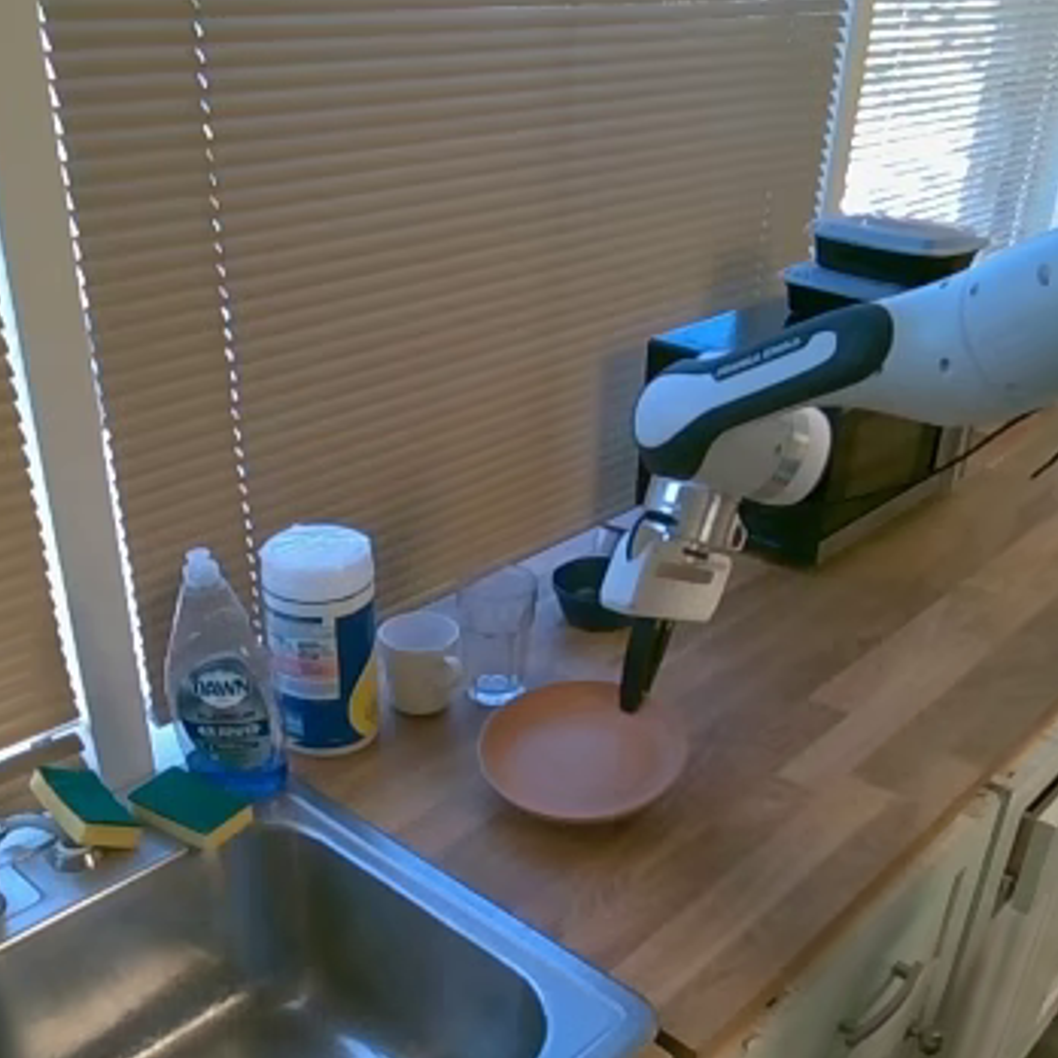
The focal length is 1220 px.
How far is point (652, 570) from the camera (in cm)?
110.2
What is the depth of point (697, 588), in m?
1.191
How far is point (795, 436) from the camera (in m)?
1.017
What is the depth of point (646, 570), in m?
1.091
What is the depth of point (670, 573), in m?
1.139
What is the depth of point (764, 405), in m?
0.924
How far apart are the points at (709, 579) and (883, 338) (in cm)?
39.1
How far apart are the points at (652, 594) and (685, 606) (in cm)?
7.9
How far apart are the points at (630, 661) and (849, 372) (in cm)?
38.5
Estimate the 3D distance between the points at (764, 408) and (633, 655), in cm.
31.2
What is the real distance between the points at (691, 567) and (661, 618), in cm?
5.8
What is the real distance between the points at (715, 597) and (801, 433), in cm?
24.6
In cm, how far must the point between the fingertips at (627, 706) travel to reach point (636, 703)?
1.4
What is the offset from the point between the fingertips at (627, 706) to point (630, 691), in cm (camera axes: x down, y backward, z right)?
-1.5, 1.3, 0.1
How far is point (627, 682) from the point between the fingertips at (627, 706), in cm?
2.7
